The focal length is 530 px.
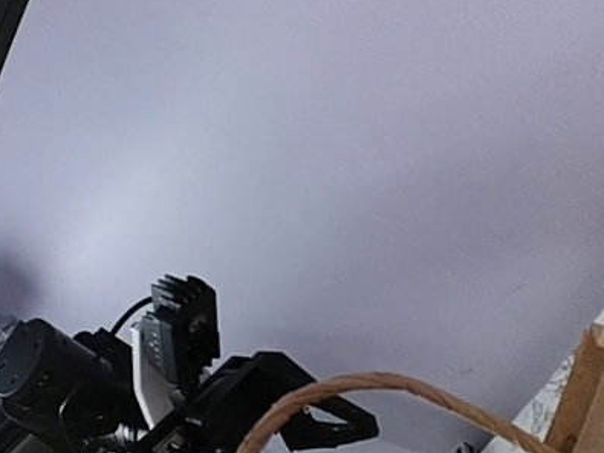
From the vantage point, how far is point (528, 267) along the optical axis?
681 mm

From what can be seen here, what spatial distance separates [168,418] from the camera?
0.276 m

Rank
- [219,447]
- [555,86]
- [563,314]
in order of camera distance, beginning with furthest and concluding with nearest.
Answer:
[563,314]
[555,86]
[219,447]

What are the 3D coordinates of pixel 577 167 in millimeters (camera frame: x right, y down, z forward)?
(369, -73, 640)

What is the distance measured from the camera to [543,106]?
0.630 m

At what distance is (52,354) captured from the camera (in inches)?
11.15

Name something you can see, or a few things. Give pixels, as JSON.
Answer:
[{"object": "twine handle", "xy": [363, 383]}]

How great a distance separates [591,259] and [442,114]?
29.1 centimetres

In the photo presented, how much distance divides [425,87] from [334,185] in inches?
6.91

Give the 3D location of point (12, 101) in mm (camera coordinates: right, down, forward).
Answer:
(-457, -199, 736)

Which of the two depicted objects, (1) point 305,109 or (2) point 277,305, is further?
(2) point 277,305

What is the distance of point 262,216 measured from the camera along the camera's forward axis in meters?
0.720

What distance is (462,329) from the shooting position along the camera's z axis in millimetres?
715

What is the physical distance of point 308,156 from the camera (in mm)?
692

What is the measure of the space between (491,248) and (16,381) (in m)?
0.593

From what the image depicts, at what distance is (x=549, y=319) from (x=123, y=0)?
75.4cm

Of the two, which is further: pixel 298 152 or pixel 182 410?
pixel 298 152

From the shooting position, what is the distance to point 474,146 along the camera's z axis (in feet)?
2.153
